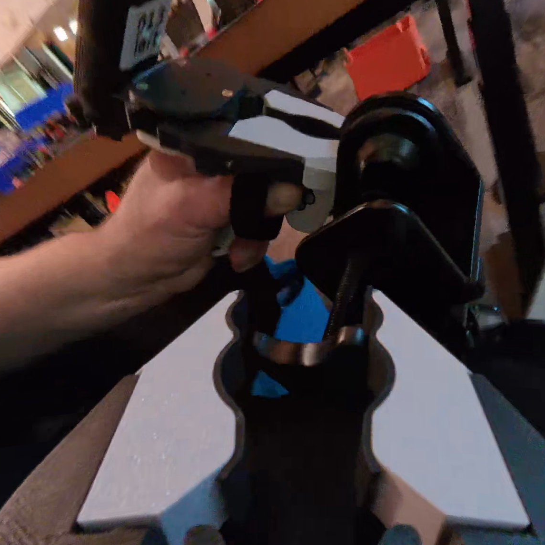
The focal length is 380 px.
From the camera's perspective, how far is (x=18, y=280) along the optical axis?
27.9 cm

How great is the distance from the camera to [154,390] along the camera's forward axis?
86 mm

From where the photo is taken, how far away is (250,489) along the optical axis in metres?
0.221

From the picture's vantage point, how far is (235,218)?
22.2 cm

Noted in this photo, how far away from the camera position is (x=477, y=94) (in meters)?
1.798

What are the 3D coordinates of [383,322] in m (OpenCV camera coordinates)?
(0.033, 0.016, 0.109)

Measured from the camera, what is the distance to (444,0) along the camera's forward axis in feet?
6.582

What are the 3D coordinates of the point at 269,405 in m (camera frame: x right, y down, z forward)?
(-0.002, 0.105, 0.284)

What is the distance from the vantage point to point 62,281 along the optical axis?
271 mm

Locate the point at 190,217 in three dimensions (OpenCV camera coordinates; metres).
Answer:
(-0.044, -0.027, 0.227)

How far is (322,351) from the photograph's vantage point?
12.6cm

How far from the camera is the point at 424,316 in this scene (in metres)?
0.177

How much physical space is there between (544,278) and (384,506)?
45.3 centimetres
